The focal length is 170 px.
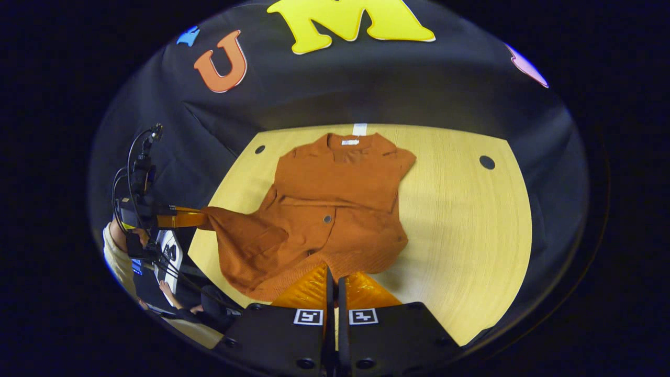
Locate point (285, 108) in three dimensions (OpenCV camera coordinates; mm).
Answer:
(-190, -355, 533)

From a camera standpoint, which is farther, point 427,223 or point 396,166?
point 396,166

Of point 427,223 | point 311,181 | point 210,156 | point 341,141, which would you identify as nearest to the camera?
point 427,223

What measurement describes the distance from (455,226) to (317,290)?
331 millimetres

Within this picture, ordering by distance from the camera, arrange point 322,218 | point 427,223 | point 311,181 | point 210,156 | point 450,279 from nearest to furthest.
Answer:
point 450,279
point 427,223
point 322,218
point 311,181
point 210,156

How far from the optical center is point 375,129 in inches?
20.65

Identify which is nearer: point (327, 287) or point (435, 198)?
point (327, 287)

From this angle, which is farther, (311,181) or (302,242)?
(311,181)

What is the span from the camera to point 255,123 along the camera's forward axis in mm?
658

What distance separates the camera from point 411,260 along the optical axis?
28.2cm

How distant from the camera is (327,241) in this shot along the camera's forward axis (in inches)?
13.46

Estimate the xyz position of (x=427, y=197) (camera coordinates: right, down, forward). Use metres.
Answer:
(0.212, 0.013, 0.346)

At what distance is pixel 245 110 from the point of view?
0.547 m

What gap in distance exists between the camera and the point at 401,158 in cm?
40.5

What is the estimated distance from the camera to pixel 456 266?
24.1 cm

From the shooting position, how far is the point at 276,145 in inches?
25.53

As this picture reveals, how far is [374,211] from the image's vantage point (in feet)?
1.157

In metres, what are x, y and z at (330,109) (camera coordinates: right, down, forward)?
(-0.019, -0.321, 0.505)

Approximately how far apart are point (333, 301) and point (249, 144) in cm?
87.5

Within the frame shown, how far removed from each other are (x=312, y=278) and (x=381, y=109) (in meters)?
0.531

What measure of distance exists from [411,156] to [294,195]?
328mm

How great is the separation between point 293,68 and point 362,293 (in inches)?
21.78

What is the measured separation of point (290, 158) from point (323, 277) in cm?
50.1
